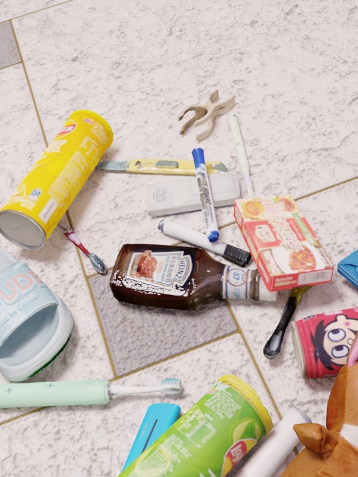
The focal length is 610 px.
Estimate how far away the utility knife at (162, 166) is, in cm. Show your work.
Opposite edges: (96, 166), (227, 167)
Real size across the line of sight: about 18.4 cm
Size in the image = sqrt((227 - 96)^2 + (167 - 166)^2) = 131 px
Distance from the camera = focal length * real size / size in the image = 610 * 18.4 / 131 = 85.7 cm
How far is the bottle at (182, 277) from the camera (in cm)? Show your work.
Opposite edges: (109, 281), (276, 293)
Real size across the line of sight: about 19.8 cm
Size in the image = sqrt((276 - 109)^2 + (293 - 281)^2) = 167 px
Distance from the camera = focal length * real size / size in the image = 610 * 19.8 / 167 = 72.3 cm
